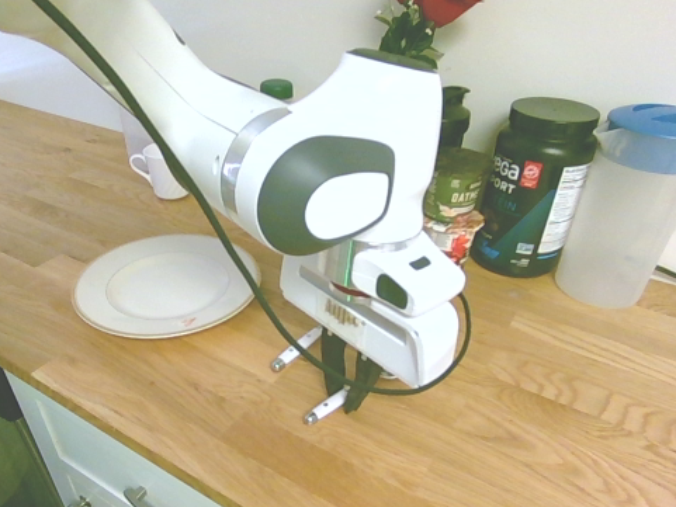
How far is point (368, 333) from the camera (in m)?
0.503
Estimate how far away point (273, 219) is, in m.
0.357
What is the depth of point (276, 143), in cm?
34.9
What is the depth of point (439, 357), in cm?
46.1
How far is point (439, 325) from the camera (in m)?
0.449
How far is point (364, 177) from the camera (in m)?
0.362
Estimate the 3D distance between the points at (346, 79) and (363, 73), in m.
0.012
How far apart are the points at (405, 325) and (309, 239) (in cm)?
13.7
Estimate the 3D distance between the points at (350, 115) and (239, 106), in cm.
8.2
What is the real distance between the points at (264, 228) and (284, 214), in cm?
1.8
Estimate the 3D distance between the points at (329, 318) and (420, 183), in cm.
16.8
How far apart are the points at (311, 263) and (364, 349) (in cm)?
9.6
